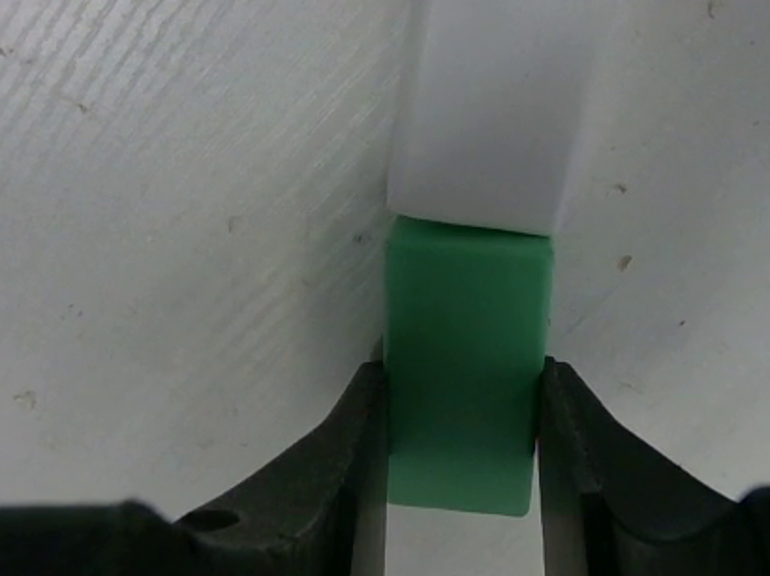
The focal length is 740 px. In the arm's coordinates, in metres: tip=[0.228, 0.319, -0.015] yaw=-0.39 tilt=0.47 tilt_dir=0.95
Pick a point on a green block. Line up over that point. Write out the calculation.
Green block: at (464, 316)
Spot straight below the gripper: (472, 359)
Gap right in the picture ≈ -0.003 m
Gap up in the picture ≈ 0.015 m
Picture right, in the arm's axes = (cos(yaw), sin(yaw)) = (cos(-0.39), sin(-0.39)) = (0.925, -0.380)
Picture up, in the arm's axes = (-sin(yaw), cos(yaw)) = (0.380, 0.925)
Move = gap right · picture right + gap up · picture up = -0.003 · (0.925, -0.380) + 0.015 · (0.380, 0.925) = (0.003, 0.015) m
Goal = tip + move = (0.228, 0.319) + (0.003, 0.015) = (0.231, 0.334) m
Length of the move = √(0.003² + 0.015²) = 0.015 m
Lined up to begin with (within 0.02 m)? 0.015 < 0.02, so yes
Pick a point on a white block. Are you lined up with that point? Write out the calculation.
White block: at (511, 34)
Spot straight below the gripper: (472, 359)
Gap right in the picture ≈ 0.007 m
Gap up in the picture ≈ 0.062 m
Picture right, in the arm's axes = (cos(yaw), sin(yaw)) = (cos(-0.39), sin(-0.39)) = (0.925, -0.380)
Picture up, in the arm's axes = (-sin(yaw), cos(yaw)) = (0.380, 0.925)
Move = gap right · picture right + gap up · picture up = 0.007 · (0.925, -0.380) + 0.062 · (0.380, 0.925) = (0.030, 0.055) m
Goal = tip + move = (0.228, 0.319) + (0.030, 0.055) = (0.258, 0.374) m
Length of the move = √(0.030² + 0.055²) = 0.063 m
Lined up (within 0.02 m)? 0.063 ≥ 0.02, so no
